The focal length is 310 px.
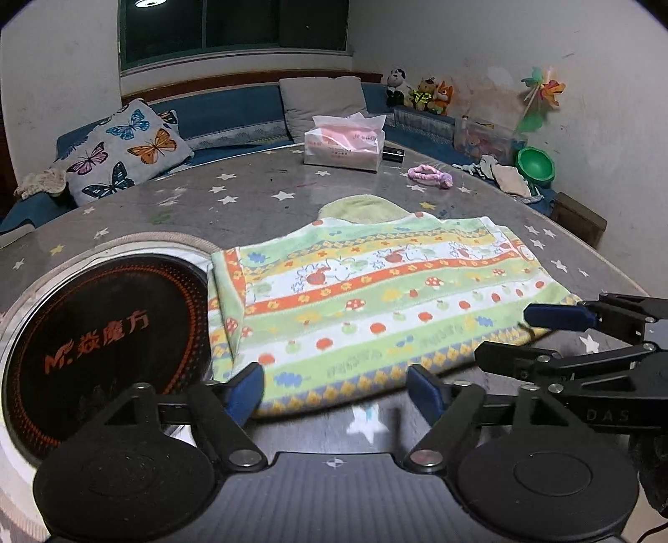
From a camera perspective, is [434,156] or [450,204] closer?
[450,204]

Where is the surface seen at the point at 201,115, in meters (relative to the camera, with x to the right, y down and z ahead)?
(-0.770, -1.010, 1.437)

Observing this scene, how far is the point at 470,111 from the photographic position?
68.08 inches

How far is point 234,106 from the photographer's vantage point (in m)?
1.514

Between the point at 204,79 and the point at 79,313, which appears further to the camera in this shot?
the point at 204,79

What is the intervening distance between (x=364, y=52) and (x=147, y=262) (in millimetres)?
2956

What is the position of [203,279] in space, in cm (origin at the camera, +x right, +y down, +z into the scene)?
(-12.0, -1.3, 26.2)

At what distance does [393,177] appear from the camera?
18.00 inches

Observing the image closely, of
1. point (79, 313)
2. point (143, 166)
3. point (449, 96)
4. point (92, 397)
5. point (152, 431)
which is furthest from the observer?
point (449, 96)

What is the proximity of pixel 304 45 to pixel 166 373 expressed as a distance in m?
3.040

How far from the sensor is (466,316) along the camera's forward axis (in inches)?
8.15

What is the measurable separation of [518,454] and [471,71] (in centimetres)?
232.3

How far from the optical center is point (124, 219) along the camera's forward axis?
0.338 metres

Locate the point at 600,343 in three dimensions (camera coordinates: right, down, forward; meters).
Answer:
(0.260, 0.049, 0.221)

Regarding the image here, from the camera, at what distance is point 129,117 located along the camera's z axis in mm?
1088

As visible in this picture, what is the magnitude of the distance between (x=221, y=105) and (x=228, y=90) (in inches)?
4.12

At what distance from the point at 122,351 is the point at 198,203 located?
236mm

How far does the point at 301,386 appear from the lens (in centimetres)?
16.5

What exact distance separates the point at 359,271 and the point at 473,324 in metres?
0.094

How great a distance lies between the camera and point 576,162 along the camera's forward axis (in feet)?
4.136

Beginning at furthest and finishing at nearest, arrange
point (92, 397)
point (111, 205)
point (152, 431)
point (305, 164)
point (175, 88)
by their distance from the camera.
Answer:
1. point (175, 88)
2. point (305, 164)
3. point (111, 205)
4. point (92, 397)
5. point (152, 431)

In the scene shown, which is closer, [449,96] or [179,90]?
[179,90]

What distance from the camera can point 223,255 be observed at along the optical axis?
0.249 m
